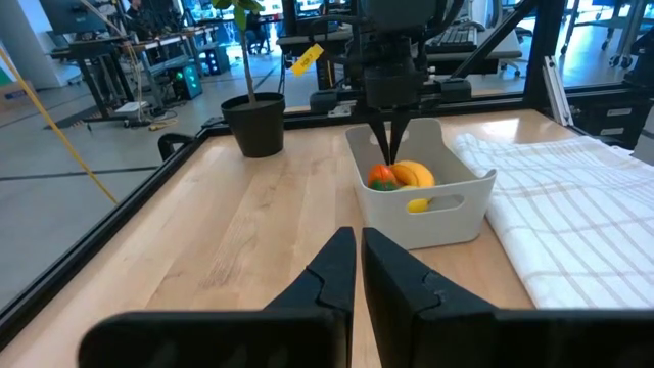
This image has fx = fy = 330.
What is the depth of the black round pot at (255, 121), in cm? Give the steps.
True span ≈ 9.5 cm
Edges: (231, 130), (282, 121)
Span in the image = √((282 - 231)² + (130 - 121)²) = 52 px
Distance from the camera = focal length · true span / span in the image = 330 · 9.5 / 52 = 60.3 cm
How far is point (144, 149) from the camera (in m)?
3.042
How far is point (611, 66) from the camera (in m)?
3.294
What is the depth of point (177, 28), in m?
4.277
